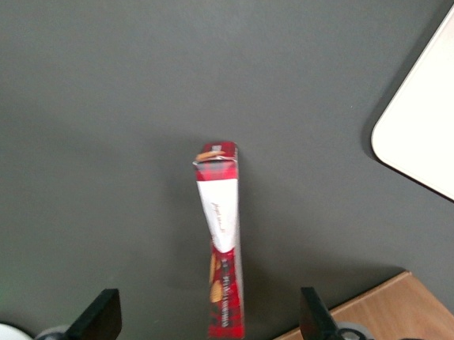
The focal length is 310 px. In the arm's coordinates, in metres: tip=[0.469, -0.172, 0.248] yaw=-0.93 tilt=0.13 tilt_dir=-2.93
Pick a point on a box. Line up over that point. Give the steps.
Box: pixel (222, 244)
Going straight down, the gripper lands at: (223, 209)
Error right in the image ≈ -0.001 m
Error up in the image ≈ -0.039 m
Image right, in the arm's axes = (cos(yaw), sin(yaw)) = (cos(-0.93), sin(-0.93)) = (0.598, -0.802)
Image up, in the arm's axes = (-sin(yaw), cos(yaw)) = (0.802, 0.598)
Move = error right · image right + error up · image up = -0.001 · (0.598, -0.802) + (-0.039) · (0.802, 0.598) = (-0.032, -0.023) m
Target = tip + move = (0.469, -0.172) + (-0.032, -0.023) = (0.437, -0.195) m
Length of the move = √((-0.032)² + (-0.023)²) = 0.039 m
Lined up before moving (within 0.02 m)? 0.039 ≥ 0.02, so no
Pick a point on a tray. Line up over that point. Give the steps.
Tray: pixel (442, 133)
Going straight down, the gripper lands at: (223, 209)
Error right in the image ≈ 0.255 m
Error up in the image ≈ 0.061 m
Image right, in the arm's axes = (cos(yaw), sin(yaw)) = (cos(-0.93), sin(-0.93)) = (0.598, -0.802)
Image up, in the arm's axes = (-sin(yaw), cos(yaw)) = (0.802, 0.598)
Move = error right · image right + error up · image up = 0.255 · (0.598, -0.802) + 0.061 · (0.802, 0.598) = (0.201, -0.168) m
Target = tip + move = (0.469, -0.172) + (0.201, -0.168) = (0.670, -0.340) m
Length of the move = √(0.201² + (-0.168)²) = 0.262 m
Lined up before moving (within 0.02 m)? 0.262 ≥ 0.02, so no
